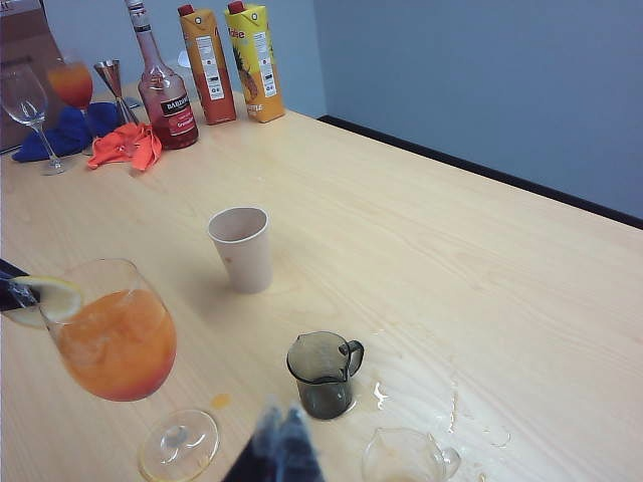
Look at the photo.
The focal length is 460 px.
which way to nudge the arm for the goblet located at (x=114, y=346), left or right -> left
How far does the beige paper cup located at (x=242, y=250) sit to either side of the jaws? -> 9.7 cm to the left
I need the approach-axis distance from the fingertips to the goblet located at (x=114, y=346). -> 16.1 cm
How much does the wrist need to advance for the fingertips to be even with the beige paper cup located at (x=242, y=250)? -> 37.9 cm
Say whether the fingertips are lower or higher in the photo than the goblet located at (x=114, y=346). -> lower
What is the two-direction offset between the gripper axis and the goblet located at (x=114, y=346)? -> 13.8 cm to the left, 14.2 cm down
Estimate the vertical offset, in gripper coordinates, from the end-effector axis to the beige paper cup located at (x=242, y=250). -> 20.5 cm down
